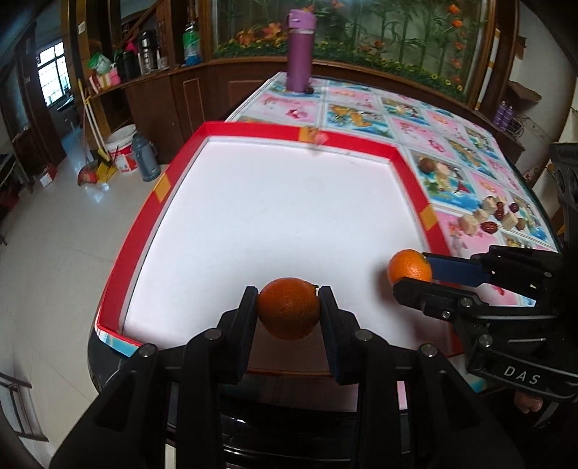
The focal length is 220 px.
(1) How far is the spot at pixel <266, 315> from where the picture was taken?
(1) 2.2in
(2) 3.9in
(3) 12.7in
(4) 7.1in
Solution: 2
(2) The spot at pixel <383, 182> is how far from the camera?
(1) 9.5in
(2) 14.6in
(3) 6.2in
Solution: 1
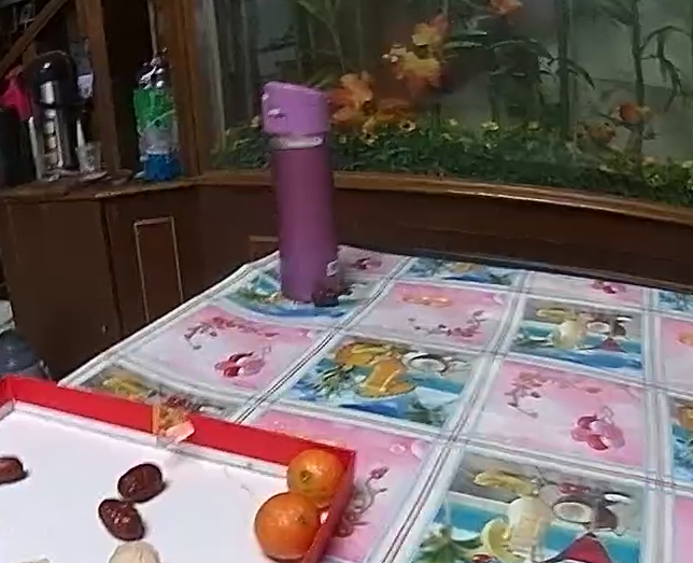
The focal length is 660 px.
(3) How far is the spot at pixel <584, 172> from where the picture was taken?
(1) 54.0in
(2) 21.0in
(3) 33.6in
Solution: 1
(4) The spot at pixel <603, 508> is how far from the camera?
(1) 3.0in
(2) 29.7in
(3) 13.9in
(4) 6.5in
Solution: 3
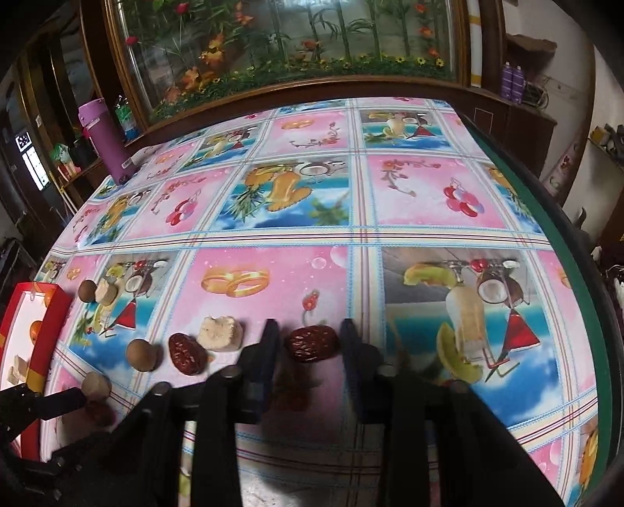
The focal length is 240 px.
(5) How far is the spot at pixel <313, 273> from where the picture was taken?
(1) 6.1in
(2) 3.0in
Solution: 1
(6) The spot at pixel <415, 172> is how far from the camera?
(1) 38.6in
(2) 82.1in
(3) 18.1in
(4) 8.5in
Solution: 4
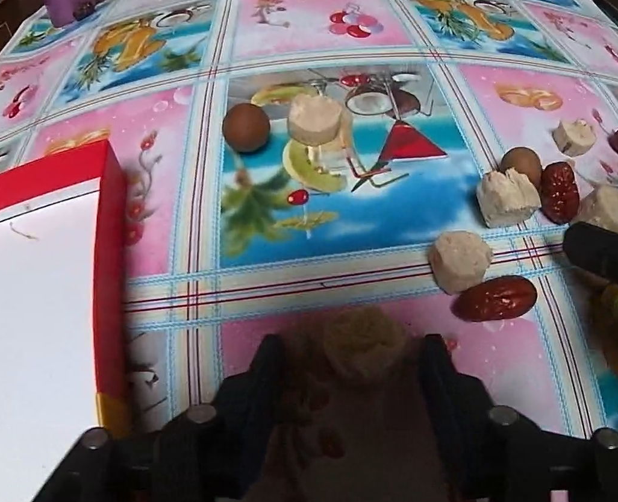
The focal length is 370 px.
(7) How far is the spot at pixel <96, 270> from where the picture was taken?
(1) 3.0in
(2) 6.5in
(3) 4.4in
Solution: 3
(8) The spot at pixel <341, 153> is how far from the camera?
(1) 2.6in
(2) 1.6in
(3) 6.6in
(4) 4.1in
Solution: 3
